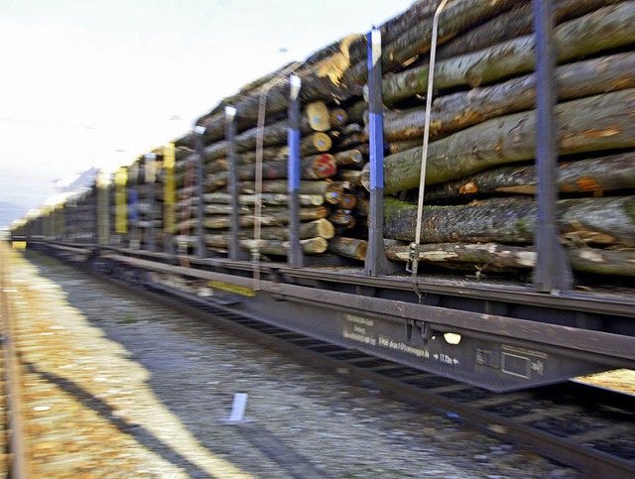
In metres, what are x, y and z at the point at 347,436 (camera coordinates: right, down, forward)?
(0.21, 1.36, 3.69)

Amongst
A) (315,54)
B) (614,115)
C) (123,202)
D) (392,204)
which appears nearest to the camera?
(614,115)

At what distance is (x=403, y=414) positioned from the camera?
162 inches

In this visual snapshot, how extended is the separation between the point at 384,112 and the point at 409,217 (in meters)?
1.04

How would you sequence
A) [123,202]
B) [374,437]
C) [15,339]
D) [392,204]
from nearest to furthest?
[374,437]
[392,204]
[15,339]
[123,202]

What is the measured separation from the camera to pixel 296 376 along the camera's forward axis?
17.1 feet

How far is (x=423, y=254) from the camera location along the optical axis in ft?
13.6

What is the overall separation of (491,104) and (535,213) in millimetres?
878

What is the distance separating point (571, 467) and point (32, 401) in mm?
4069

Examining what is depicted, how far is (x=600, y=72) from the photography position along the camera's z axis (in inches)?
119

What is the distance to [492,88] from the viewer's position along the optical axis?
147 inches

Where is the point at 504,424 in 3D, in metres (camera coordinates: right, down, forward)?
(1.26, 1.25, 3.61)

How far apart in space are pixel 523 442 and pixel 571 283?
1.14 meters

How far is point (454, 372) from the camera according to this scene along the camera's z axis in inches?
148

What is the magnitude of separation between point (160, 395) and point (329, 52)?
3.60 meters

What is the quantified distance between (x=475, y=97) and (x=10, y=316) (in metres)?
7.83

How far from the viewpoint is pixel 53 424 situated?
3912 mm

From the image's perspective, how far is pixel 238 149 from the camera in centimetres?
727

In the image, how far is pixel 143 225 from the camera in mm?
11461

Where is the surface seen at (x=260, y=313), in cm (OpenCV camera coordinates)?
(-70, 91, 657)

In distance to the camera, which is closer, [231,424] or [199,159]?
[231,424]

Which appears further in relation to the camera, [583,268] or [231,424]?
[231,424]

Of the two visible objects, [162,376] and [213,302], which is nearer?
[162,376]
